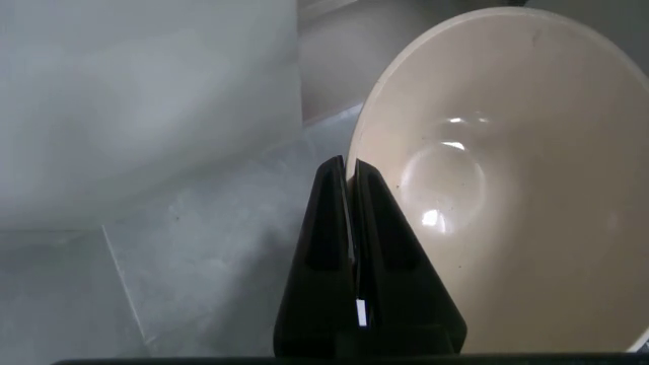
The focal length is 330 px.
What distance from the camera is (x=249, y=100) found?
379 millimetres

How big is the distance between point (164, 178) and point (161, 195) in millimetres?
92

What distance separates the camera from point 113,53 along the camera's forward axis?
224mm

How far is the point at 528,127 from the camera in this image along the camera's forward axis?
162 millimetres

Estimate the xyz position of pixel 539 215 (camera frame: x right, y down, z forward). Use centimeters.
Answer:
(10.9, 1.4, 16.7)

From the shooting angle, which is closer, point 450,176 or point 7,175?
point 450,176

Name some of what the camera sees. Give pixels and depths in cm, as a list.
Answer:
- bowl (507, 183): 17.2 cm

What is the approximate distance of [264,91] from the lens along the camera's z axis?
0.375 m

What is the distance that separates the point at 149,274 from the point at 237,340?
0.218 meters

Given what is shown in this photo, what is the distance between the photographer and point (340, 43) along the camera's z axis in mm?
621

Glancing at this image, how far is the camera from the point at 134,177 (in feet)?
1.456

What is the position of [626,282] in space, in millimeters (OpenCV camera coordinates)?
(125, 39, 136)

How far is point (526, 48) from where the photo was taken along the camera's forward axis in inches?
5.39

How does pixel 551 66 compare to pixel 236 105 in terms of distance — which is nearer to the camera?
pixel 551 66

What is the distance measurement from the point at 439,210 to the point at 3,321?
53.8cm

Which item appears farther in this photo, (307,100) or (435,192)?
(307,100)

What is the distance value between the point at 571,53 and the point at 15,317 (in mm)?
620

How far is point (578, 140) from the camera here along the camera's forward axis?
15.4 centimetres
